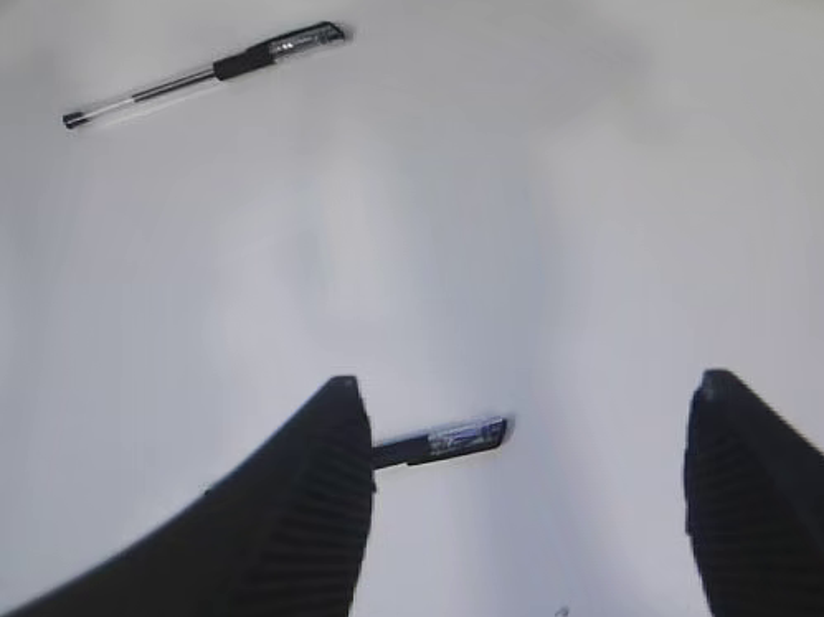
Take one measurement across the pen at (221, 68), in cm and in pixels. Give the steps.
Actual size ≈ 15.1 cm
Opposite edges: (65, 122), (342, 28)
Size in pixels = √((342 - 65)² + (122 - 28)²) = 293 px
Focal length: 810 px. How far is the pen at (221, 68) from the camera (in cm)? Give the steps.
Depth = focal length × actual size / size in pixels = 810 × 15.1 / 293 = 41.7 cm
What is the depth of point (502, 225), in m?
0.401
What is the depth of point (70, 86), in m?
0.428
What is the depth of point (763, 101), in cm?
39.7
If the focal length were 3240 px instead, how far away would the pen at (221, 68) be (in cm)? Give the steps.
Depth = focal length × actual size / size in pixels = 3240 × 15.1 / 293 = 167.0 cm
